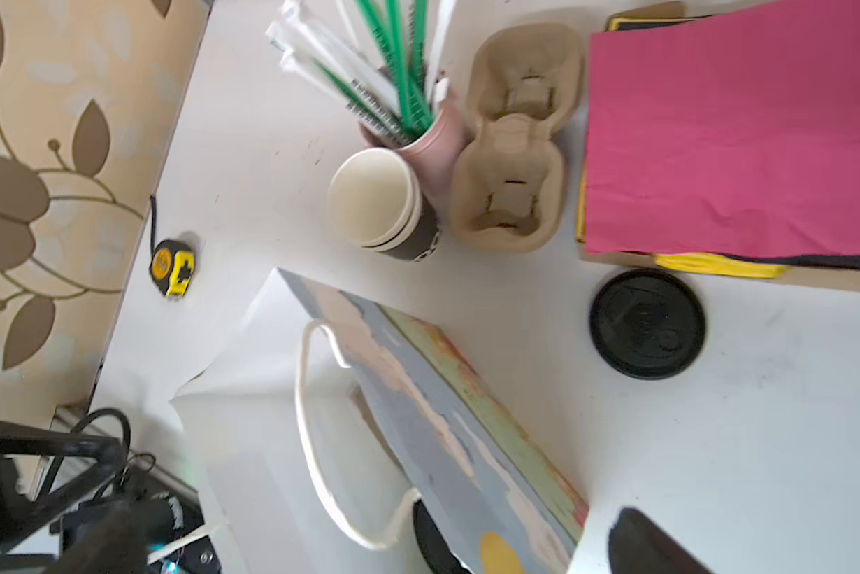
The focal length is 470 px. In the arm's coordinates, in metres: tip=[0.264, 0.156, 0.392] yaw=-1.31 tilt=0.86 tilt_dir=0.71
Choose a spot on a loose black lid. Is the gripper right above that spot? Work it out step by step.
Loose black lid: pixel (645, 325)
Going straight down, the gripper lands at: (563, 442)
Gap right in the picture ≈ 0.076 m
Gap up in the picture ≈ 0.088 m
Picture right, in the arm's axes = (cos(yaw), sin(yaw)) = (cos(-1.31), sin(-1.31)) = (0.258, -0.966)
Picture up, in the arm's axes = (-sin(yaw), cos(yaw)) = (0.966, 0.258)
Move = gap right * picture right + gap up * picture up = 0.076 * (0.258, -0.966) + 0.088 * (0.966, 0.258) = (0.105, -0.051) m
Goal = tip + move = (0.264, 0.156) + (0.105, -0.051) = (0.369, 0.105) m
Distance to move = sqrt(0.105^2 + (-0.051)^2) = 0.117 m
Lined up (within 0.02 m)? 0.117 >= 0.02, so no
